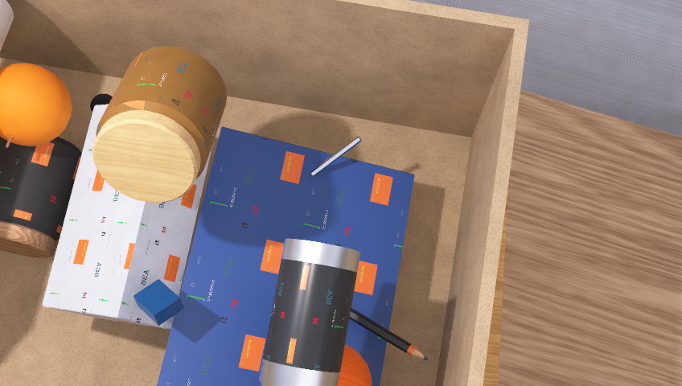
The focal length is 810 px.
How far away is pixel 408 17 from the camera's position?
0.620m

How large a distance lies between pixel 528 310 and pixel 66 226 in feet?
1.407

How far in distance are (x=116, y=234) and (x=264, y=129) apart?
0.705 ft

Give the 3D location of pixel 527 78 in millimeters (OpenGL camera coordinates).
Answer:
(254, 156, -1098)

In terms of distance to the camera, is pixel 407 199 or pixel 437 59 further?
pixel 407 199

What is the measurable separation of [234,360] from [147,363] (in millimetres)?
119

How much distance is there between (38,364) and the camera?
0.744 meters

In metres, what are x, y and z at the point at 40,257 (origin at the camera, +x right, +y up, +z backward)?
(-0.286, -0.062, -0.766)

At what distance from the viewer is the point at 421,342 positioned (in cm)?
75.0

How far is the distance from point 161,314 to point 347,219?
18.9 cm

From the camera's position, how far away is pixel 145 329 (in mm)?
754

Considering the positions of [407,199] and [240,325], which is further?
[407,199]

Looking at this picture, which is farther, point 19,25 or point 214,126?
point 19,25

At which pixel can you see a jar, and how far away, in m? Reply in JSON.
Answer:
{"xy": [160, 125], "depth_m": 0.547}

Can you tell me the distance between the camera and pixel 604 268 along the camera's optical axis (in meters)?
0.776

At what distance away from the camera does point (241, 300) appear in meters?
0.683

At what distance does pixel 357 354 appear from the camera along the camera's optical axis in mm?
634

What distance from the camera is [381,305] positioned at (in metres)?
0.706

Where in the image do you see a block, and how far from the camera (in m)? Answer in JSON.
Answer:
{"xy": [158, 301], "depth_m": 0.627}
